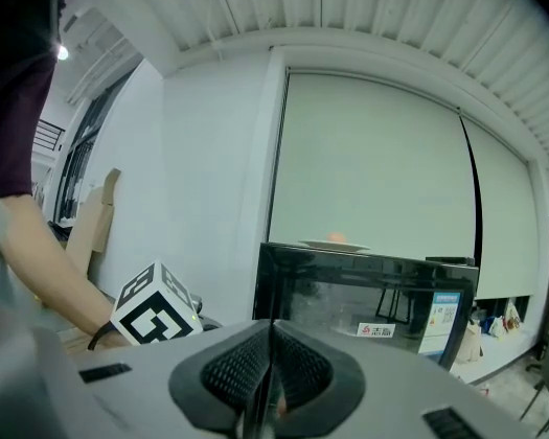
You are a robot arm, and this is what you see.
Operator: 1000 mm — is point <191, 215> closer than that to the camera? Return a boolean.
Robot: true
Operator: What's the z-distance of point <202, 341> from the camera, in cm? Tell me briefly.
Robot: Measured from the camera, point <202, 341> is 6.2 cm away.
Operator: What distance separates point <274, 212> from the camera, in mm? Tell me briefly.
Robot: Point <274, 212> appears at a camera distance of 956 mm.
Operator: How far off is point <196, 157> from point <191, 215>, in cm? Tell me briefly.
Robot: The estimated distance from point <196, 157> to point <191, 215> is 38.0 cm.
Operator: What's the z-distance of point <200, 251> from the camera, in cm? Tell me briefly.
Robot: In this image, the depth of point <200, 251> is roughly 82.7 cm.
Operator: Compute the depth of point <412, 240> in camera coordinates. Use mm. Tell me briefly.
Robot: The depth of point <412, 240> is 849 mm.
